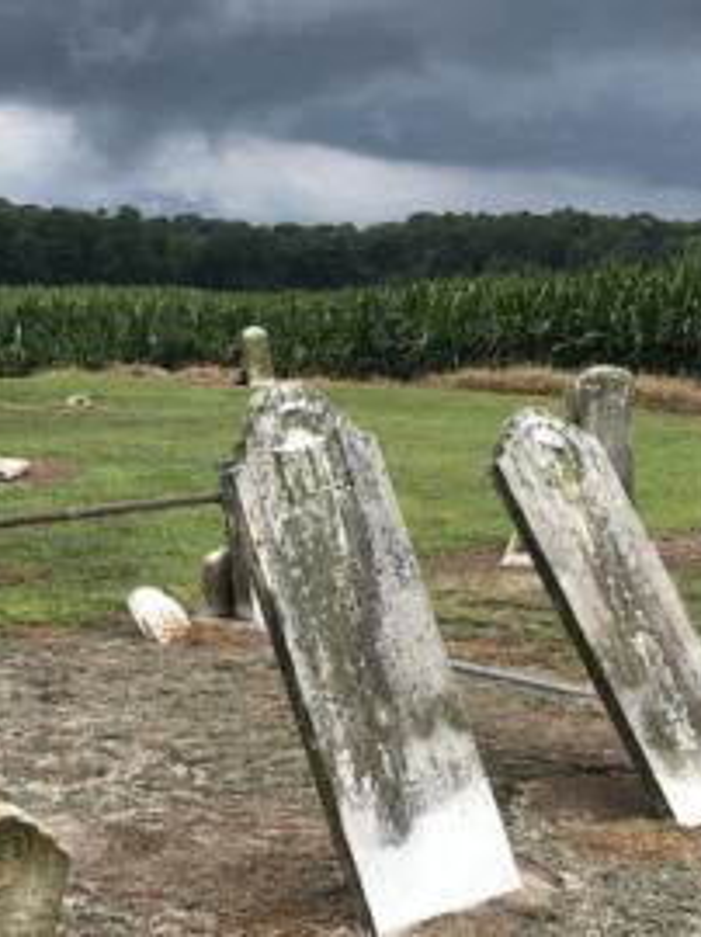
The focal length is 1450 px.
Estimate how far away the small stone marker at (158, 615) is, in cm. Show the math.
Edges: (130, 591), (183, 637)
True span across the view: about 31.1 cm
Span in pixels = sqrt((183 - 130)^2 + (637 - 591)^2) = 70 px
Distance from the camera = focal length * true span / span in pixels = 1450 * 31.1 / 70 = 644.2 cm
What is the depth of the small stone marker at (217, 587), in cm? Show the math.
Edges: (213, 549), (218, 619)
True span across the view: about 33.1 cm
Span in pixels = sqrt((218 - 213)^2 + (619 - 549)^2) = 70 px
Distance from the camera = focal length * true span / span in pixels = 1450 * 33.1 / 70 = 685.6 cm
